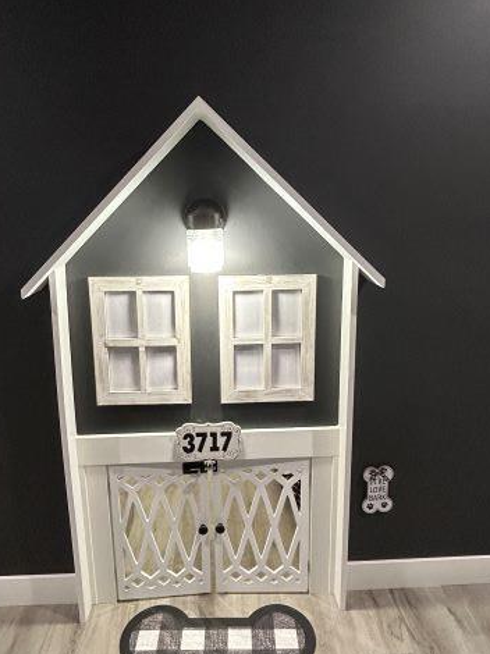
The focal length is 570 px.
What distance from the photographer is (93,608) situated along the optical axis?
1958 millimetres

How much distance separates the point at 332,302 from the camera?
5.86 ft

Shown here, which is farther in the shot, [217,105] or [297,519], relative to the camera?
[297,519]

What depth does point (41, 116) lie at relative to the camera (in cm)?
163

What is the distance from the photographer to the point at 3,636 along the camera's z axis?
1.88 meters

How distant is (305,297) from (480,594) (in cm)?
127

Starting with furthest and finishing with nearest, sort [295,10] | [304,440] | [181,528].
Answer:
[181,528], [304,440], [295,10]

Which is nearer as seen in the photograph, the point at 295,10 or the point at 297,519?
the point at 295,10

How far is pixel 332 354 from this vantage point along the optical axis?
6.00 ft

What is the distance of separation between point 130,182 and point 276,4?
65cm

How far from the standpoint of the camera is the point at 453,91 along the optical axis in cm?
170

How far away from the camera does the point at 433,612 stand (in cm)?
198

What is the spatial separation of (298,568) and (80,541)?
0.75m

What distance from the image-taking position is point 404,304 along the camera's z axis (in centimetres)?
186

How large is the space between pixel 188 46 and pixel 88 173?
1.51 feet

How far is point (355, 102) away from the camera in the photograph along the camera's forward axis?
1.67 meters

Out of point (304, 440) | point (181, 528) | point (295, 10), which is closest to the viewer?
point (295, 10)

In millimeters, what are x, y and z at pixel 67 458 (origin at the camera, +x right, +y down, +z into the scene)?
(-549, 405, 1751)

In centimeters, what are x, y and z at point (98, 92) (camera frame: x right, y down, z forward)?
(-42, -67, 162)

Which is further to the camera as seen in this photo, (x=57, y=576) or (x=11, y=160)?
(x=57, y=576)

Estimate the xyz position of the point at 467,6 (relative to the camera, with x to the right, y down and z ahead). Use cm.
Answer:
(63, -92, 164)

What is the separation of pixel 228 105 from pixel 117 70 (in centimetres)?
33

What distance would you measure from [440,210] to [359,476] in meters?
0.93
